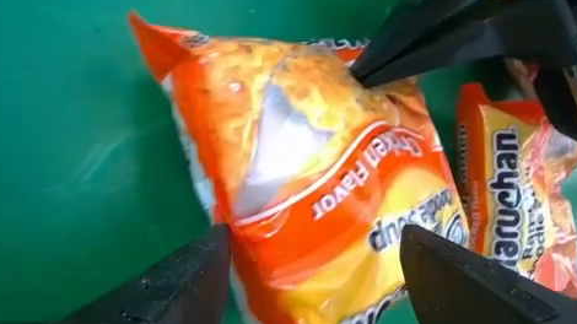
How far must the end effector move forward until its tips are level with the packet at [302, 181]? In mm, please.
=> The forward distance from the fingertips along the gripper's pointing direction to the packet at [302, 181] is 16mm.
